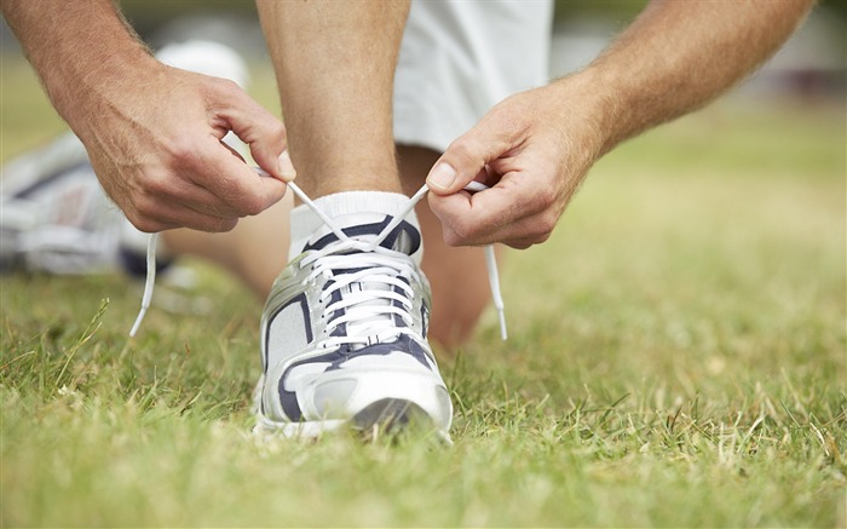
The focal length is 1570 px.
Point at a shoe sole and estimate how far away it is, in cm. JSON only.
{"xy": [362, 423], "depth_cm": 89.9}
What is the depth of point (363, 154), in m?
1.016
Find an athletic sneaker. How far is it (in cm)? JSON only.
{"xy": [350, 334], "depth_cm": 95.1}
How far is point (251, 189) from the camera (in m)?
0.912
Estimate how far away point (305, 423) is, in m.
0.908
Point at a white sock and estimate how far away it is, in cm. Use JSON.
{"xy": [344, 210], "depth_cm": 99.4}
